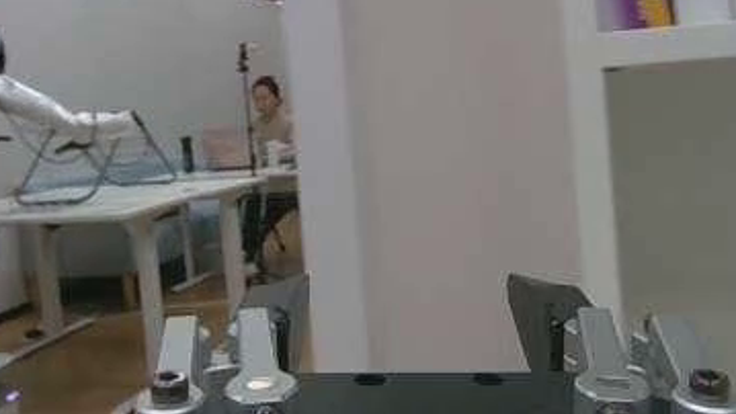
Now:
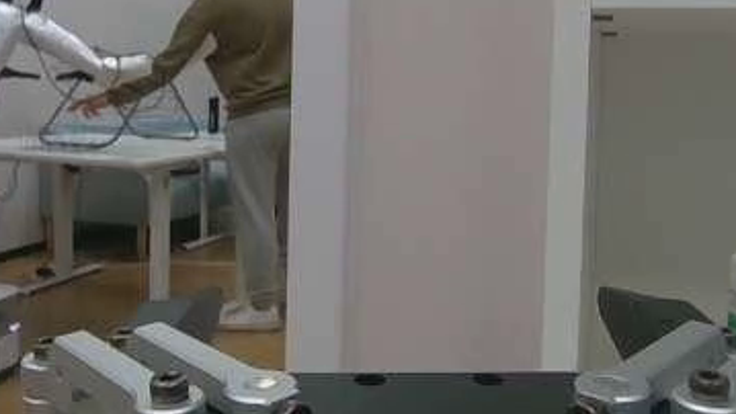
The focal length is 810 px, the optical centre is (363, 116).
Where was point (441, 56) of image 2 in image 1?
[441, 104]
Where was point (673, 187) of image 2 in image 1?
[681, 208]
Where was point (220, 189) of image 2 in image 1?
[202, 228]
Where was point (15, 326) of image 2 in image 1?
[13, 395]
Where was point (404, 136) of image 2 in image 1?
[413, 185]
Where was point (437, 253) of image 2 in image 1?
[458, 296]
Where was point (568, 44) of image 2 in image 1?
[585, 103]
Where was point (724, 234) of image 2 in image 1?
[735, 249]
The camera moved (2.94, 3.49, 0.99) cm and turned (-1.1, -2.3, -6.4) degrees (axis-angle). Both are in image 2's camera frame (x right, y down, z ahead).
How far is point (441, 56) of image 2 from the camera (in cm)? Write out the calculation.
In image 1: (441, 104)
Lens distortion: small
Without the rotation = (441, 104) rotated by (1.1, 2.3, 6.4) degrees = (476, 99)
Shift in y = 99 - 56 = 43 px
Pixels from centre = 99 - 116 = -17 px
Depth = (focal length · move down - pixels from centre · move ahead) / shift = (810 · 3.49 - (-17) · 0.99) / 43 = (2826.9 - (-16.83)) / 43 = 2843.73 / 43 = 66.1 cm
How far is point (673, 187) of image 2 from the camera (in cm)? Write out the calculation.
In image 1: (681, 208)
Lens distortion: small
Without the rotation = (681, 208) rotated by (1.1, 2.3, 6.4) degrees = (707, 231)
Shift in y = 231 - 187 = 44 px
Pixels from centre = 231 - 116 = 115 px
Depth = (focal length · move down - pixels from centre · move ahead) / shift = (810 · 3.49 - 115 · 0.99) / 44 = (2826.9 - 113.85) / 44 = 2713.05 / 44 = 61.7 cm
